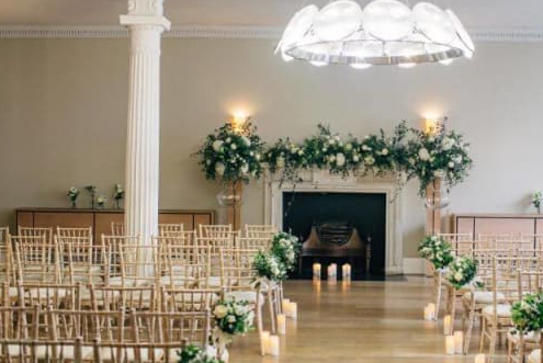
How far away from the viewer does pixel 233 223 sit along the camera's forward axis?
1384 cm

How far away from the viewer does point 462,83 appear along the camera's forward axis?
13744 millimetres

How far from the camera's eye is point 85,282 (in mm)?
8705

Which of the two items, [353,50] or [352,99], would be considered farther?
[352,99]

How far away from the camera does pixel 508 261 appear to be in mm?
7794

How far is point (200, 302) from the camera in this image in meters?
6.01

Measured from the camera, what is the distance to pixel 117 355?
13.6 feet

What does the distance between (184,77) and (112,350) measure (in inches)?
410

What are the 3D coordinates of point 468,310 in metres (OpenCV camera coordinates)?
(2.35, 1.55, 8.84)

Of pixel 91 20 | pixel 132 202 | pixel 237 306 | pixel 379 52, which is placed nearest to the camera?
pixel 237 306

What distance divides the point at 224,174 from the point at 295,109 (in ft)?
6.14

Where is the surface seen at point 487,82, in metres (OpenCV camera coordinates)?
(4.02, -1.84, 13.70)

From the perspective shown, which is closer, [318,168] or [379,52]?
[379,52]

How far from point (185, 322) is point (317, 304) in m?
2.24

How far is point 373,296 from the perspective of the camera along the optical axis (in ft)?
36.3

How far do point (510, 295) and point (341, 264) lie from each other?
6676 mm

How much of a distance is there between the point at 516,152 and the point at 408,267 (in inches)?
115

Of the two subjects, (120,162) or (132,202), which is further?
(120,162)

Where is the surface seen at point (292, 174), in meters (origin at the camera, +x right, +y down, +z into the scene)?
(0.39, -0.12, 13.85)

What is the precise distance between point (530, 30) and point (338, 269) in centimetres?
567

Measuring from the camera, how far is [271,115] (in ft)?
46.3

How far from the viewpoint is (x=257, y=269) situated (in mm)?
8066

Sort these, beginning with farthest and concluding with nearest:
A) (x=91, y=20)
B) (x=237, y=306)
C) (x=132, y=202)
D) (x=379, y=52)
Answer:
(x=91, y=20), (x=132, y=202), (x=379, y=52), (x=237, y=306)
